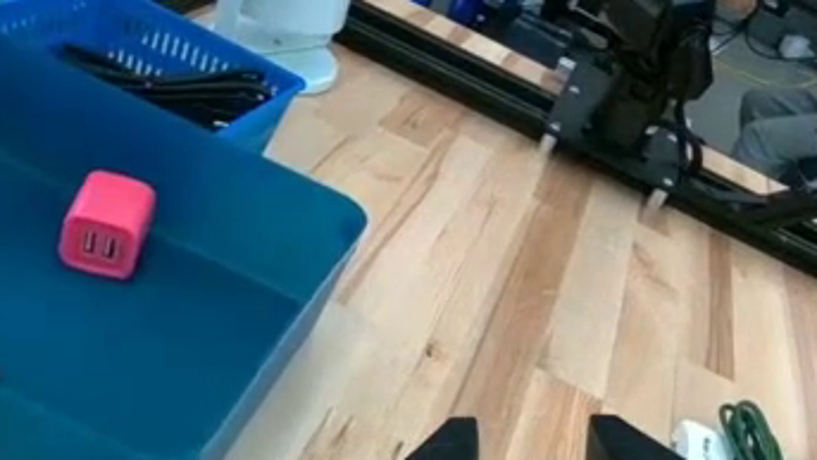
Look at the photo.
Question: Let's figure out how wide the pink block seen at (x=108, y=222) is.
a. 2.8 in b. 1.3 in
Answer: b.

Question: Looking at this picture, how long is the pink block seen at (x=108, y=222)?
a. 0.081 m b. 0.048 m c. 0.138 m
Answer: b.

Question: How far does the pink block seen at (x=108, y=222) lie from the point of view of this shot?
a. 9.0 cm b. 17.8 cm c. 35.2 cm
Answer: c.

